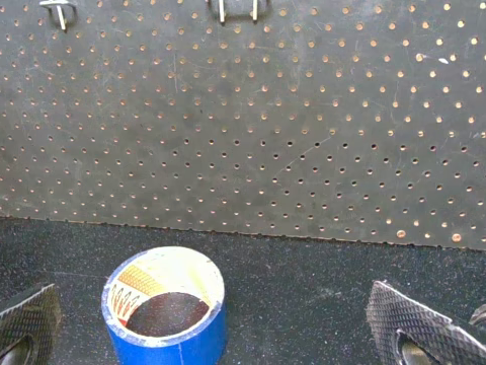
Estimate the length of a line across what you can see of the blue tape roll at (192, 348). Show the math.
Physical size: about 8.4 cm
Edge pixels: (101, 306), (224, 306)
Size in the image = 224 - 101 = 123 px
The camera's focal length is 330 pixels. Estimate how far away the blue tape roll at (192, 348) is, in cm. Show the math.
Depth = focal length * physical size / size in the image = 330 * 8.4 / 123 = 22.5 cm
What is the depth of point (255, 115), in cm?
31.1
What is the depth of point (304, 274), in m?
0.307
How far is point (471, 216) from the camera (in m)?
0.307
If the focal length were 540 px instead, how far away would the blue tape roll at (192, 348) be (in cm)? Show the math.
Depth = focal length * physical size / size in the image = 540 * 8.4 / 123 = 36.9 cm
